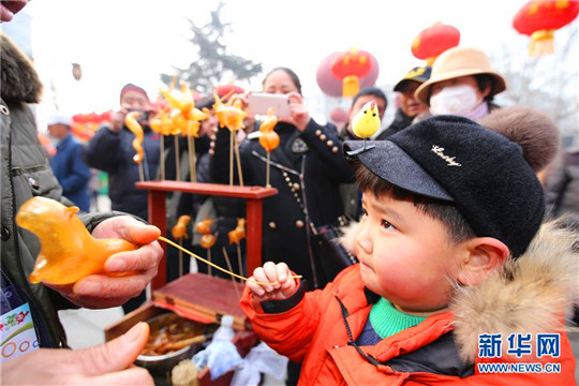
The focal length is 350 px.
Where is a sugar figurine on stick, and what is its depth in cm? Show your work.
Pixel: (184, 122)
Edge pixels: (181, 82), (192, 181)
Span in the image = √((192 − 181)² + (181 − 82)²) = 100 px
True span ≈ 27.6 cm
Distance = focal length × true span / span in the image = 350 × 27.6 / 100 = 96.6 cm
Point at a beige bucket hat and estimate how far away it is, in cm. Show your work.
Pixel: (459, 69)
Edge pixels: (416, 89), (490, 64)
Span in the image = √((490 − 416)² + (89 − 64)²) = 78 px
True span ≈ 22.6 cm
Distance = focal length × true span / span in the image = 350 × 22.6 / 78 = 101.4 cm
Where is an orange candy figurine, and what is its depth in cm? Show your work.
Pixel: (64, 242)
Edge pixels: (18, 210), (105, 272)
Span in the image = √((105 − 18)² + (272 − 210)²) = 107 px
True span ≈ 12.6 cm
Distance = focal length × true span / span in the image = 350 × 12.6 / 107 = 41.2 cm
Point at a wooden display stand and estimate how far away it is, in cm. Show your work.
Pixel: (208, 190)
Edge pixels: (149, 210), (261, 218)
Span in the image = √((261 − 149)² + (218 − 210)²) = 112 px
True span ≈ 29.3 cm
Distance = focal length × true span / span in the image = 350 × 29.3 / 112 = 91.6 cm
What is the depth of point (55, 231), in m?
0.405
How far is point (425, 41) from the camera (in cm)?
142.7
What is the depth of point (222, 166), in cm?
117.3
